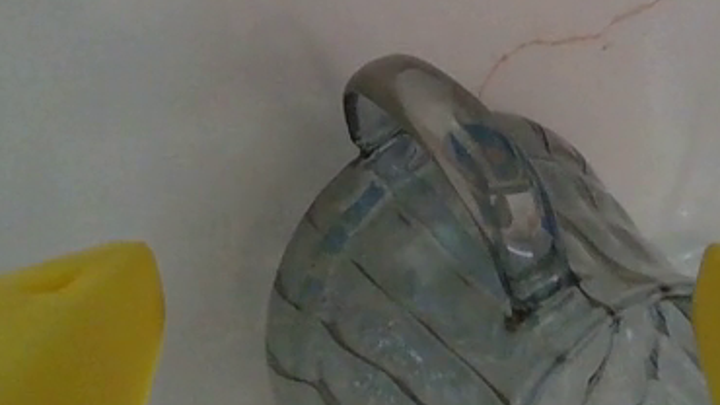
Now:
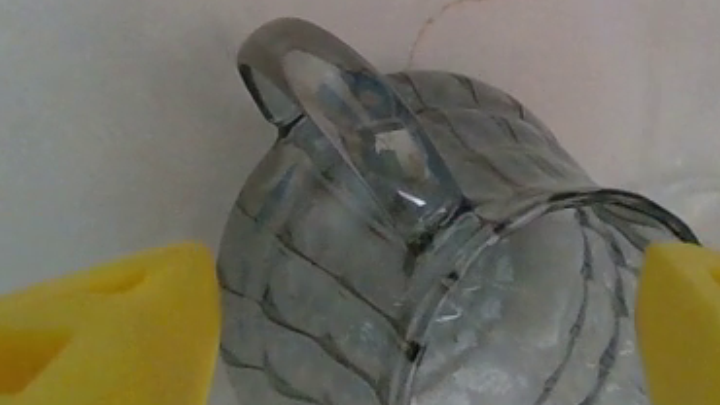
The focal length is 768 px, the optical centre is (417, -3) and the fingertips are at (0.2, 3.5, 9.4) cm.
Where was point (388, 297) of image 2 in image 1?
[484, 357]
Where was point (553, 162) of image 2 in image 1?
[634, 236]
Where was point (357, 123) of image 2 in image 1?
[483, 180]
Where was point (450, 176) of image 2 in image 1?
[561, 247]
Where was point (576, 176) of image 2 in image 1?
[657, 257]
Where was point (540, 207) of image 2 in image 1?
[650, 298]
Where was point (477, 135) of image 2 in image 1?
[557, 193]
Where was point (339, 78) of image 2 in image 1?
[463, 129]
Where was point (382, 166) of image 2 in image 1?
[495, 218]
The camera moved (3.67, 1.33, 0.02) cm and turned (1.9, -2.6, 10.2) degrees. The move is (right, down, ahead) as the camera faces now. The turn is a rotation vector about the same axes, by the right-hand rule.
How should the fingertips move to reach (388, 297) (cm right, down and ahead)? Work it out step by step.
Match in image 1: (484, 357)
Lens distortion: small
With the camera's turn undone = (484, 357) rotated by (-1.9, 2.6, -10.2) degrees = (587, 370)
Shift in x = 587 − 388 = 199 px
Pixels from centre = 587 − 417 = 170 px
Depth = (focal length × move right − pixels from centre × move ahead) ÷ shift = (768 × 3.67 − 170 × 0.02) ÷ 199 = (2818.56 − 3.4) ÷ 199 = 2815.16 ÷ 199 = 14.1 cm
Right of the camera = (x − centre x) × depth ÷ focal length = (388 − 417) × 14.1 ÷ 768 = -0.5 cm
Down from the camera = (y − centre y) × depth ÷ focal length = (297 − (-3)) × 14.1 ÷ 768 = 5.5 cm
Offset = (right, down, depth) − fingertips = (-0.5, 5.5, 14.1) − (0.2, 3.5, 9.4) = (-0.7, 2.0, 4.7) cm
If I closed now, would that point be between the fingertips? no
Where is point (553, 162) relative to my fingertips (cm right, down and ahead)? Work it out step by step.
Match in image 1: (634, 236)
Lens distortion: small
With the camera's turn undone = (634, 236) rotated by (-1.9, 2.6, -10.2) degrees = (717, 221)
Shift in x = 717 − 553 = 164 px
Pixels from centre = 717 − 417 = 300 px
Depth = (focal length × move right − pixels from centre × move ahead) ÷ shift = (768 × 3.67 − 300 × 0.02) ÷ 164 = (2818.56 − 6) ÷ 164 = 2812.56 ÷ 164 = 17.1 cm
Right of the camera = (x − centre x) × depth ÷ focal length = (553 − 417) × 17.1 ÷ 768 = 3.0 cm
Down from the camera = (y − centre y) × depth ÷ focal length = (162 − (-3)) × 17.1 ÷ 768 = 3.7 cm
Offset = (right, down, depth) − fingertips = (3.0, 3.7, 17.1) − (0.2, 3.5, 9.4) = (2.8, 0.2, 7.7) cm
If I closed now, would that point be between the fingertips? no
